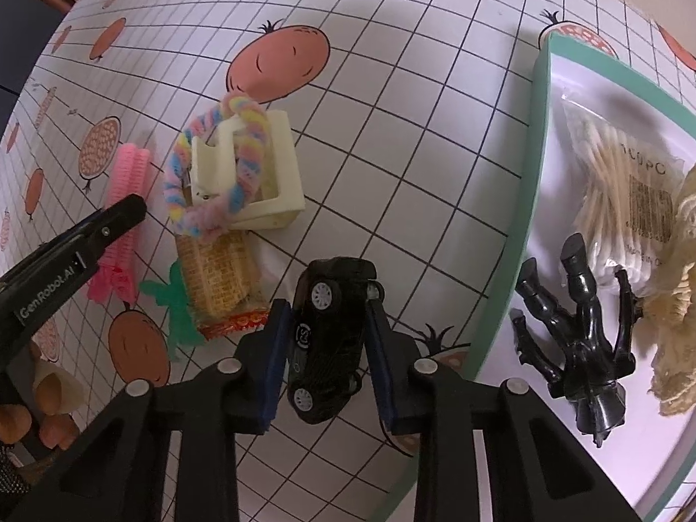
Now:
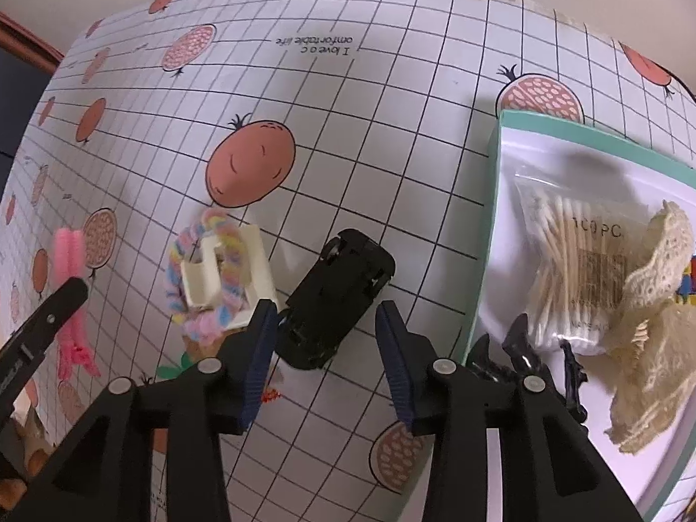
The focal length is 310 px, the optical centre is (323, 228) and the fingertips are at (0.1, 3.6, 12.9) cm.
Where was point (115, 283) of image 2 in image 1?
[109, 192]
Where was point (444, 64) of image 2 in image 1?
out of view
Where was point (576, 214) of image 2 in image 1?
[624, 141]
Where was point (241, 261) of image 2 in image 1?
[264, 139]
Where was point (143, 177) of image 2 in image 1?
[157, 82]
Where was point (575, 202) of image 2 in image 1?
[621, 132]
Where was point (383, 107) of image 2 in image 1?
[425, 23]
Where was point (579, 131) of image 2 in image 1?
[623, 72]
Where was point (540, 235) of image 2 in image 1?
[589, 156]
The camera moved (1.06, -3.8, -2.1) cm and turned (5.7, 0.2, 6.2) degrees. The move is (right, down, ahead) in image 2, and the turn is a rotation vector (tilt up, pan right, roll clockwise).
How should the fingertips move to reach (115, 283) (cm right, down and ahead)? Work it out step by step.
Match in image 1: (109, 192)
Lens distortion: too large to triangulate
Depth: about 22.5 cm
Right of the camera: about -18.3 cm
Down from the camera: about 4.9 cm
From the fingertips = (right, down, depth) - fingertips = (-18.3, 4.9, 22.5) - (0.1, 3.6, 12.9) = (-18.4, 1.3, 9.6) cm
Between the fingers? no
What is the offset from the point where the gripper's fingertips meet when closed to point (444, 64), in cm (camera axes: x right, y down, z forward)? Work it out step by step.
Match in image 1: out of view, so can't triangulate
Depth: about 17.5 cm
Right of the camera: about 8.1 cm
Down from the camera: about -10.9 cm
From the fingertips = (right, down, depth) - fingertips = (8.1, -10.9, 17.5) - (0.1, 3.6, 12.9) = (8.0, -14.5, 4.6) cm
Between the fingers? no
